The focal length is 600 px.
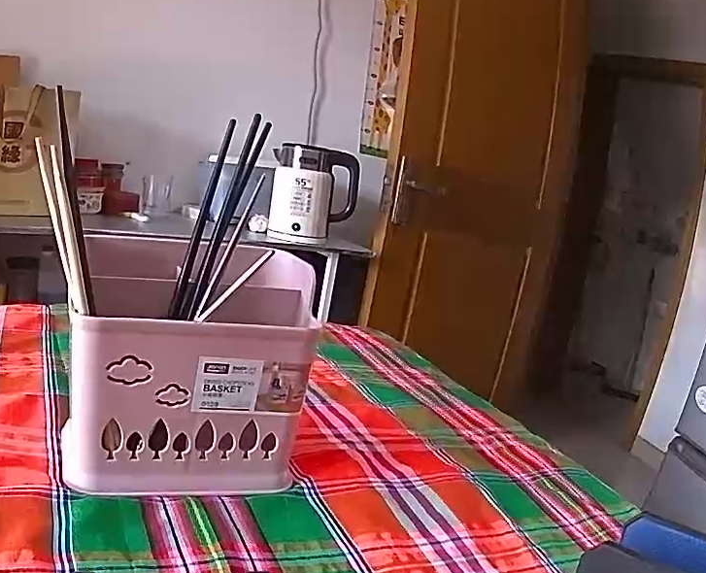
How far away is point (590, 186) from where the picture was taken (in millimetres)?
3357

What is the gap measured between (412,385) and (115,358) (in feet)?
1.276

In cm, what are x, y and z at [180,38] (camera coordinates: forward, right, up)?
(161.2, -44.6, 75.2)

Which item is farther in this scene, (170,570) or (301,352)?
(301,352)

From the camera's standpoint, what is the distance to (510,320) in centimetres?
199.4

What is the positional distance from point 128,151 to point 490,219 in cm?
107.1

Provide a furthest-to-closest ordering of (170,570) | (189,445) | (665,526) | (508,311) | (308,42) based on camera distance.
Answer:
(508,311) → (308,42) → (189,445) → (170,570) → (665,526)

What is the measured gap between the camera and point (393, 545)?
33.4 centimetres

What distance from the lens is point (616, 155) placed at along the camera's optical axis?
346.3 cm

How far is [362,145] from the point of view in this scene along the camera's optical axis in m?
1.985

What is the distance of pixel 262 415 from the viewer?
35.0 cm

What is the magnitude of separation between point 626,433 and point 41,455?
314.8cm

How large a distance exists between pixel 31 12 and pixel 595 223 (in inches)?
123.62

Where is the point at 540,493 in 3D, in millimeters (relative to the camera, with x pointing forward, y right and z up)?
(450, 160, -155)

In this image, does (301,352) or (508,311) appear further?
(508,311)

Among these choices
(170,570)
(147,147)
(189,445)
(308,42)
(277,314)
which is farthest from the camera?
(308,42)

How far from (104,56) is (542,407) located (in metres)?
2.611

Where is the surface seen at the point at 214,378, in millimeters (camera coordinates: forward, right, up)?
(328, -78, -52)

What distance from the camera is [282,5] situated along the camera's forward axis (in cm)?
173.7

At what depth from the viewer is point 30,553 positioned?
24.0 centimetres

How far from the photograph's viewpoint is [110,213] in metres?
1.482

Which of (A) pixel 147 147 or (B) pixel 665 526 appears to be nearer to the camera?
(B) pixel 665 526

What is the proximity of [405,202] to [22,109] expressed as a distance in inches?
38.09
